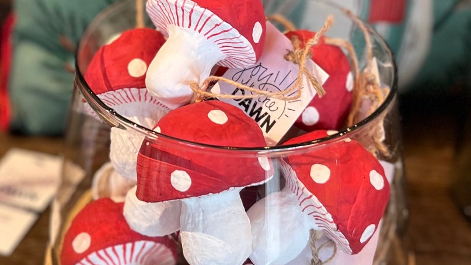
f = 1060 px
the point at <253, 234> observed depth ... 46.9 centimeters
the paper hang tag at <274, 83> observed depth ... 51.2 centimeters
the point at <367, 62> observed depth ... 55.7 centimeters
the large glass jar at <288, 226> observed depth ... 47.0 centimeters
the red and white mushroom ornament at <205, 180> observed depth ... 44.6 centimeters
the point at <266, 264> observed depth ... 47.3 centimeters
